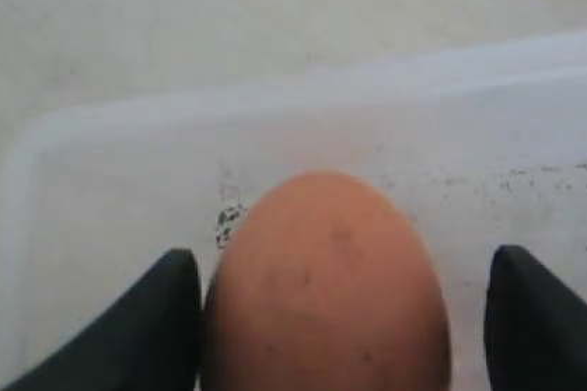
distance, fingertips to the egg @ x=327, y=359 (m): 0.026
